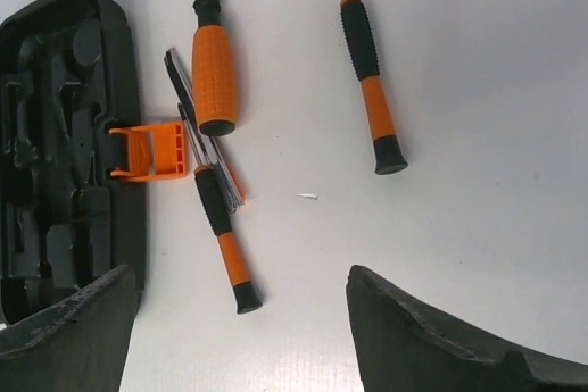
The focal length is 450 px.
Operator: Turning the image 90 degrees counterclockwise, in which half would the orange latch land, bottom or top?
a) bottom
b) top
Robot: a
Operator: If the gripper's shell got scuffed by the orange latch, which side, right or left in the camera's view, would the scuff most likely be on?
a) left
b) right
Robot: a
